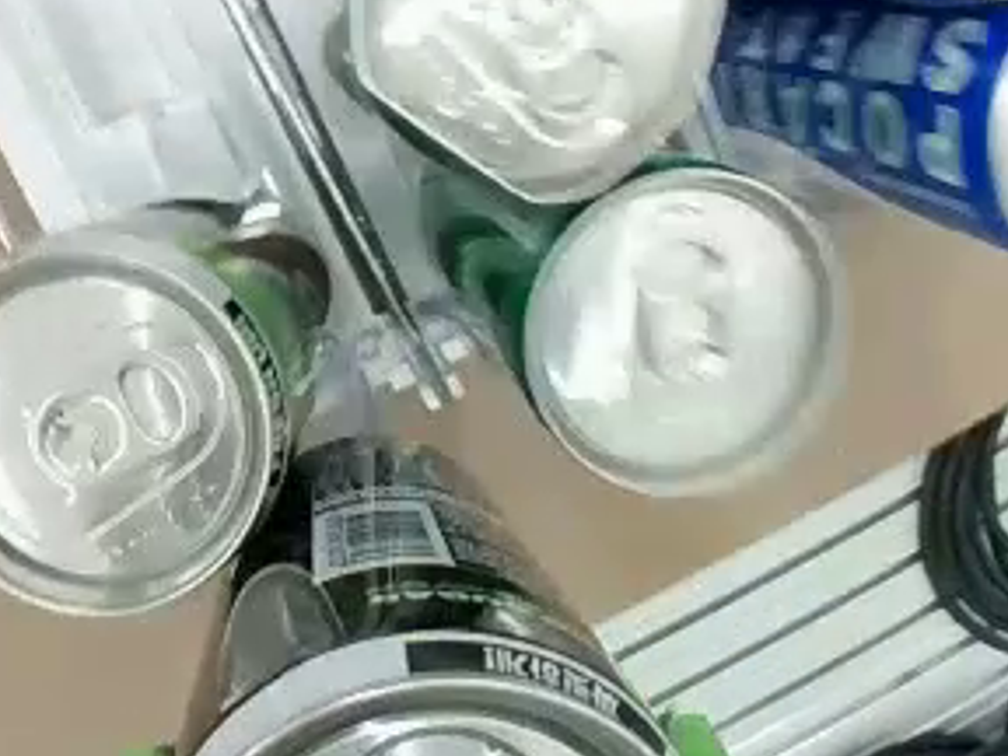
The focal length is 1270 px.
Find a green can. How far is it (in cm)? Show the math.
Location: (670, 320)
Edge pixels: (631, 178), (649, 493)
Apparent size = √((649 − 631)² + (493 − 178)²) = 316 px
True size ≈ 4.9 cm
Depth = focal length × true size ÷ apparent size = 1270 × 4.9 ÷ 316 = 19.7 cm
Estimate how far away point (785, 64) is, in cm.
26.0
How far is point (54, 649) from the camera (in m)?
0.340
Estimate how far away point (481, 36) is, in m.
0.170
